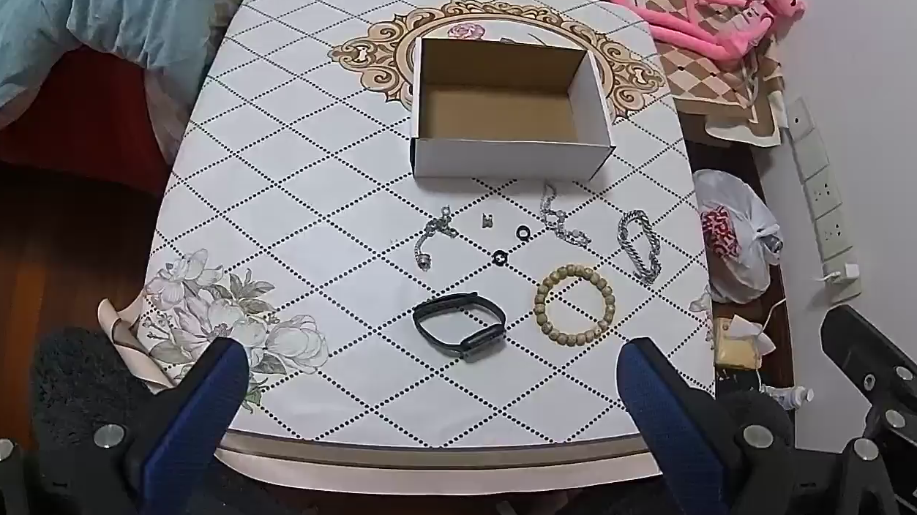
The depth of the box is 47 centimetres.
The breadth of the black wristband is about 6 centimetres.
From where the picture was taken, the black wristband is about 37 centimetres away.
